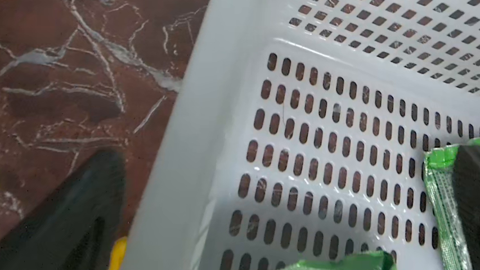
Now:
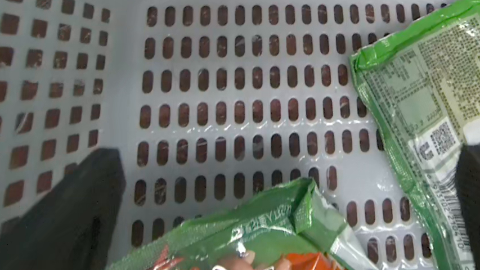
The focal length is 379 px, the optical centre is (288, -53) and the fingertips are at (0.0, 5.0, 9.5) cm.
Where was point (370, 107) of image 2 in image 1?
[434, 204]
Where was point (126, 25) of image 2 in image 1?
[252, 62]
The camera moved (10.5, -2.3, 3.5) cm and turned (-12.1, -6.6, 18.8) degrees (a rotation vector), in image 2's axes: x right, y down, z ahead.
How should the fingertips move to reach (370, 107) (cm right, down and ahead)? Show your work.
Match in image 1: (434, 204)
Lens distortion: small
Corrected for the turn = (434, 204) rotated by (12.1, 6.6, -18.8) degrees = (530, 51)
Shift in x = 530 − 370 = 160 px
Pixels from centre = 530 − 288 = 242 px
Depth = (focal length × move right − pixels from centre × move ahead) / shift = (379 × 10.5 − 242 × 3.5) / 160 = (3979.5 − 847) / 160 = 3132.5 / 160 = 19.6 cm
Right of the camera ≈ 4.3 cm
Down from the camera ≈ 7.7 cm
From the fingertips = (right, down, depth) − fingertips = (4.3, 7.7, 19.6) − (0.0, 5.0, 9.5) = (4.3, 2.7, 10.1) cm
Between the fingers? no
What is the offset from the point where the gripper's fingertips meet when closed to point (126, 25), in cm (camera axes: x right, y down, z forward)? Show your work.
Match in image 1: (252, 62)
Lens distortion: small
Corrected for the turn = (252, 62) rotated by (12.1, 6.6, -18.8) degrees = (320, -22)
Shift in x = 320 − 126 = 194 px
Pixels from centre = 320 − 288 = 32 px
Depth = (focal length × move right − pixels from centre × move ahead) / shift = (379 × 10.5 − 32 × 3.5) / 194 = (3979.5 − 112) / 194 = 3867.5 / 194 = 19.9 cm
Right of the camera ≈ -8.5 cm
Down from the camera ≈ 3.8 cm
From the fingertips = (right, down, depth) − fingertips = (-8.5, 3.8, 19.9) − (0.0, 5.0, 9.5) = (-8.5, -1.2, 10.4) cm
Between the fingers? no
